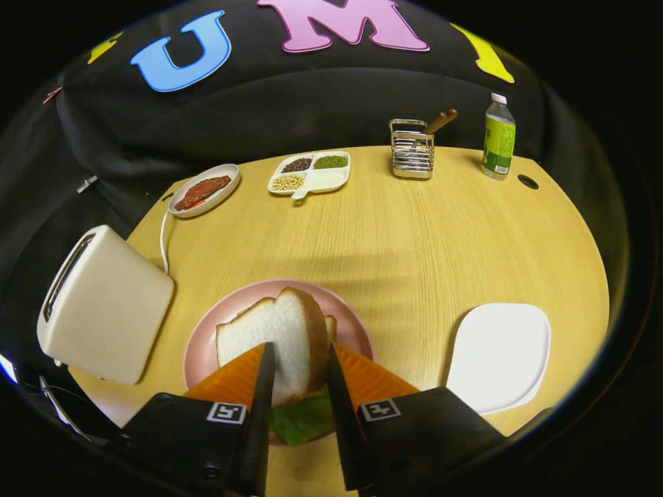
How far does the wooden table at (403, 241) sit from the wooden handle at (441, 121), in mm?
Close to 214 mm.

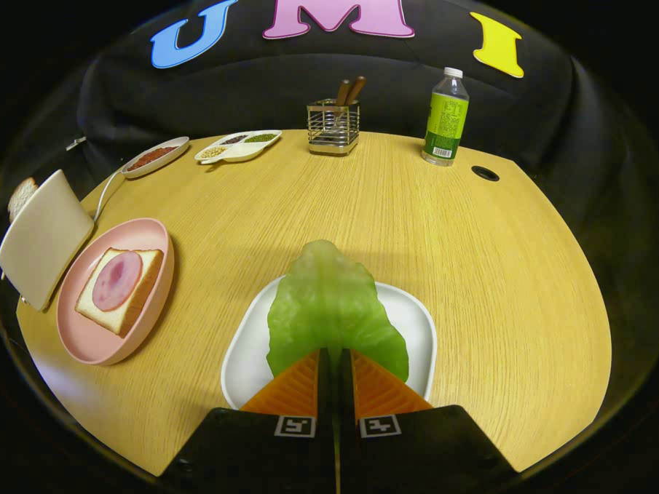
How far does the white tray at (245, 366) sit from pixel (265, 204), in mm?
Close to 219 mm.

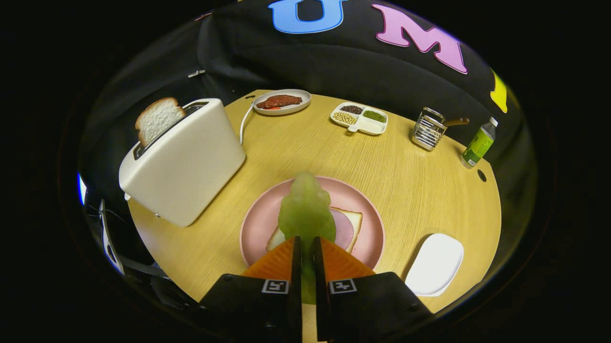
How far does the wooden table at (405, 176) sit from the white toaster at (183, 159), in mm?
Close to 402 mm.

